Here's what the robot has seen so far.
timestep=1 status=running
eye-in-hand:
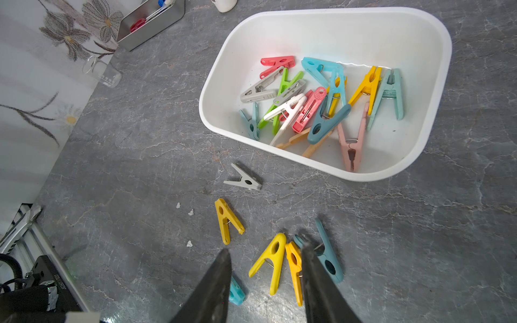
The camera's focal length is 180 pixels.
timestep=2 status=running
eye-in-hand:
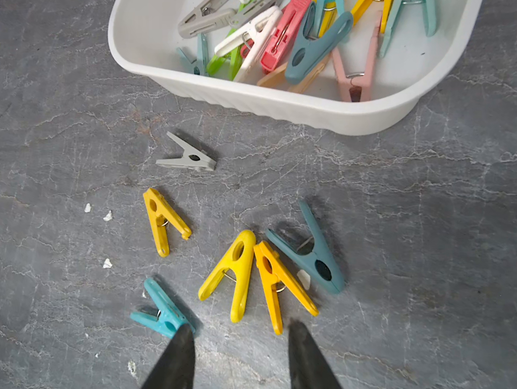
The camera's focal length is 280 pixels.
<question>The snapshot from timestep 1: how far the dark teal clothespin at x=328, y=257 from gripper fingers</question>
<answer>Roughly 12.0 cm</answer>
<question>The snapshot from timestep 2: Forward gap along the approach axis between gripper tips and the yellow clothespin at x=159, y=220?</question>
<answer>Roughly 14.1 cm</answer>
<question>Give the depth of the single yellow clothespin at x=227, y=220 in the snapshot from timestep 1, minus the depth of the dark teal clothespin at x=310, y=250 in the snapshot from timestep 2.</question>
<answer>5.4 cm</answer>
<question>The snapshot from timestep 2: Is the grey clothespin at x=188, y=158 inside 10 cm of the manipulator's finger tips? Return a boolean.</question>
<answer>False</answer>
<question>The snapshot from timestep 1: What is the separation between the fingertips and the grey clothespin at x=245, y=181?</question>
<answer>Roughly 15.5 cm</answer>
